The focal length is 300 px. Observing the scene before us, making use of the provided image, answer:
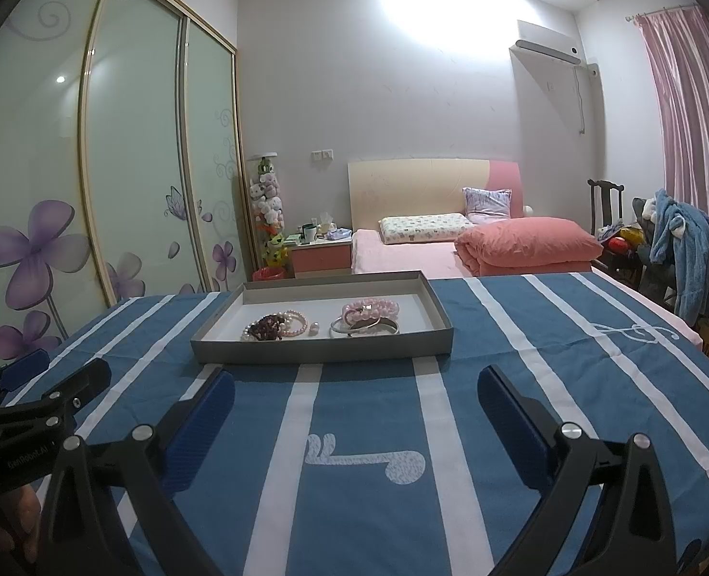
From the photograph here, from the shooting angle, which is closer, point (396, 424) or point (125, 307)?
point (396, 424)

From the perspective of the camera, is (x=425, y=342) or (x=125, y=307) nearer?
(x=425, y=342)

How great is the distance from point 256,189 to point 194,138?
0.685 meters

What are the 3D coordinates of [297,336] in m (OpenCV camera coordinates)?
(-0.078, 0.066, 0.396)

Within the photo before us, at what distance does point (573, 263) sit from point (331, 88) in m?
2.111

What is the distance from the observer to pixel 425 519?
0.491ft

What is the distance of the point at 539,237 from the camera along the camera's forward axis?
1157mm

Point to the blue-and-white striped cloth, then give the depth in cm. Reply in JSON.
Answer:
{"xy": [527, 360], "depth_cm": 29.3}

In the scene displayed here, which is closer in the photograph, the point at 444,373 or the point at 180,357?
the point at 444,373

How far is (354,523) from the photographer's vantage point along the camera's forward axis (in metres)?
0.153

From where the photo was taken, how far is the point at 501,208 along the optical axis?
2.097 m

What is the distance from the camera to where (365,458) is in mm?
209

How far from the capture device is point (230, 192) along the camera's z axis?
2.030m

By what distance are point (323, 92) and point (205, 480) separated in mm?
2513

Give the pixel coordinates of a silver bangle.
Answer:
(363, 328)

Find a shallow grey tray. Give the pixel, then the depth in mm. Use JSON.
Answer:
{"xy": [320, 352], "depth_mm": 327}

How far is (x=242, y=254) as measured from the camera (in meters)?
2.232

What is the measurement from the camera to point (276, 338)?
15.22 inches

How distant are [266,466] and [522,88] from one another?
301.3 centimetres

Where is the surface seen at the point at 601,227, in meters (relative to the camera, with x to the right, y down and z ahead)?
(2.201, -0.542, 1.907)
